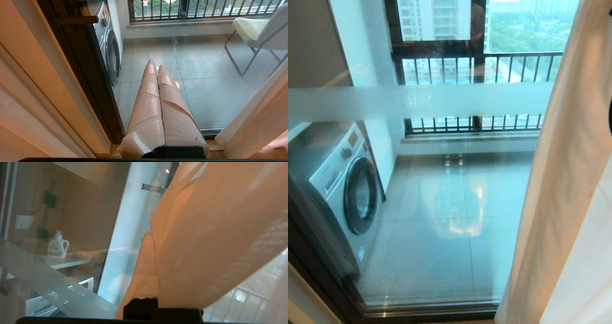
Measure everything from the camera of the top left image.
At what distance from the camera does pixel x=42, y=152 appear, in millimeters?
598 millimeters
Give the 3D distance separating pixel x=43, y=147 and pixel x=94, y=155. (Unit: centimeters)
47.1 centimeters
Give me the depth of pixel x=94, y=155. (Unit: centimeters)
98.9 centimeters
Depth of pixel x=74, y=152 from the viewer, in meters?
0.771 meters
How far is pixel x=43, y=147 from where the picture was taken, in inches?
23.1 inches
